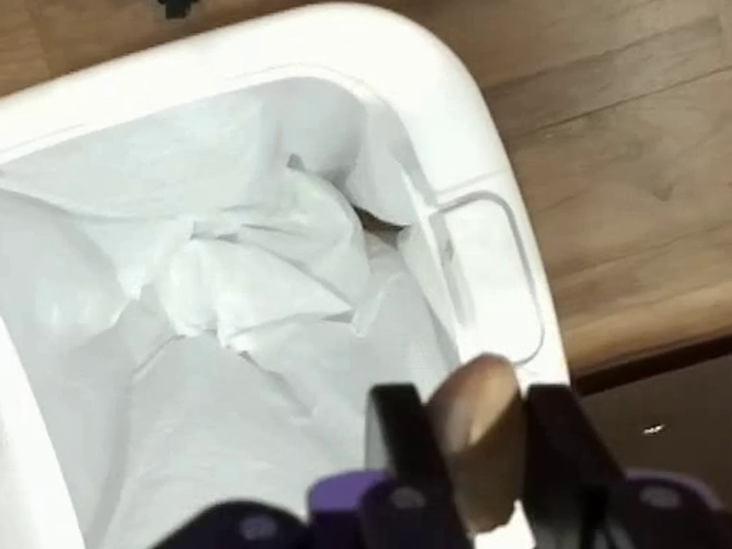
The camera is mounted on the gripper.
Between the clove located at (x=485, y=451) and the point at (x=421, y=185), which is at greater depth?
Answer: The point at (x=421, y=185) is the farther one.
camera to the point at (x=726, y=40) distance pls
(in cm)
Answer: Roughly 109.3 cm.
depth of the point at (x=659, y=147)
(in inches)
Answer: About 43.5 in from the camera.
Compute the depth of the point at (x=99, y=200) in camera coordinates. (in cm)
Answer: That's 67.8 cm.
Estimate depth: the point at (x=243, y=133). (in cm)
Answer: That's 63.9 cm.
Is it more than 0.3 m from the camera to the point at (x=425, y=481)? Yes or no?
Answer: No.
